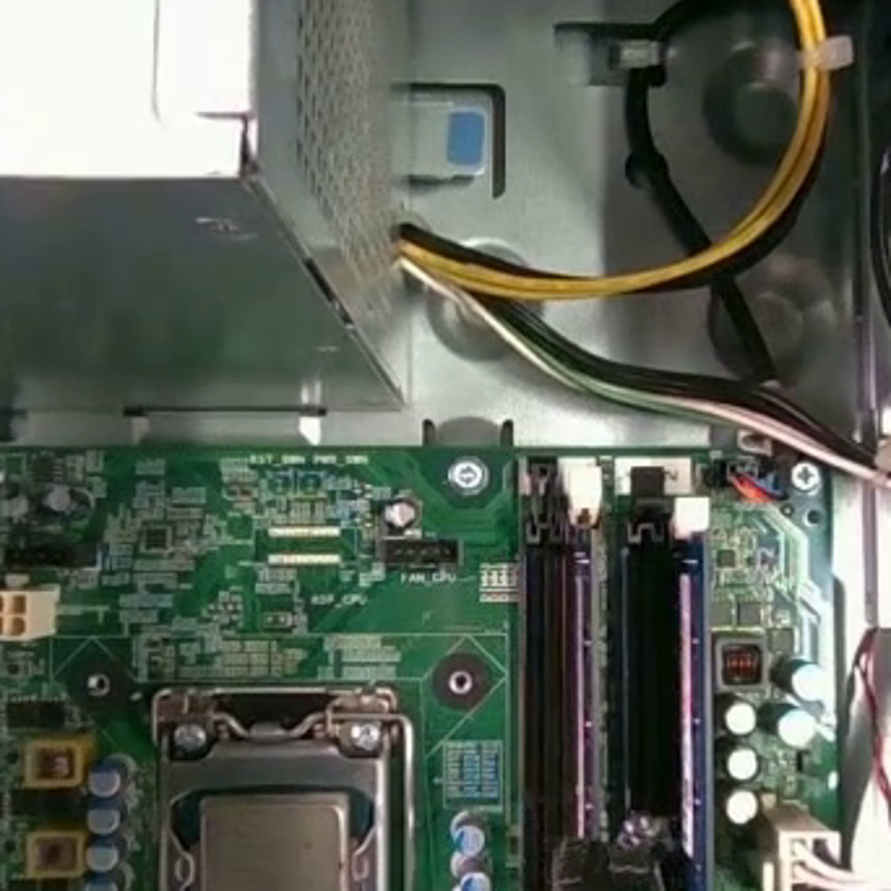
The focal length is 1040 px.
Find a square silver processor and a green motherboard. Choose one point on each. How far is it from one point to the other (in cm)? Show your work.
Square silver processor: at (272, 845), depth ≈ 20.8 cm
Green motherboard: at (110, 741), depth ≈ 21.3 cm
Offset across the image ≈ 4.0 cm
Depth offset = 21.3 − 20.8 = 0.5 cm
Total distance = √(offset across the image² + depth offset²) = √(4.0² + 0.5²) = 4.0 cm
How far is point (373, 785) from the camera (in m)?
0.21
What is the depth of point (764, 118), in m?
0.24
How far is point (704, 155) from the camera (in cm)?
23.8
